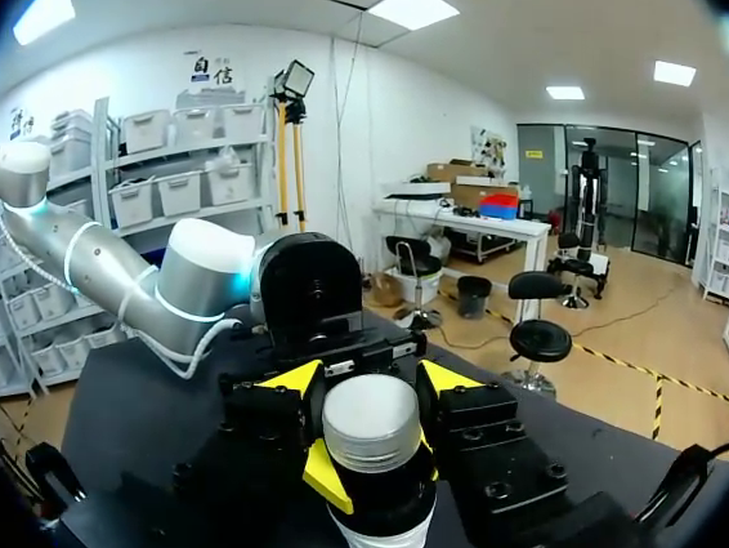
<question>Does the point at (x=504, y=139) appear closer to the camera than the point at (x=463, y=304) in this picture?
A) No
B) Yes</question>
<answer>A</answer>
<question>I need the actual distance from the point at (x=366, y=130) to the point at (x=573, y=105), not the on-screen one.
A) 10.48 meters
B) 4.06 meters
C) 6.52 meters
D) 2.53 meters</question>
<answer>B</answer>
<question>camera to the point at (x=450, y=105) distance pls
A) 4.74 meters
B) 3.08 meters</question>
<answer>B</answer>
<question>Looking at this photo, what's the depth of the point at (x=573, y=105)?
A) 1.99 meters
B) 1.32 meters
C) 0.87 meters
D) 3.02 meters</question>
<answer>D</answer>
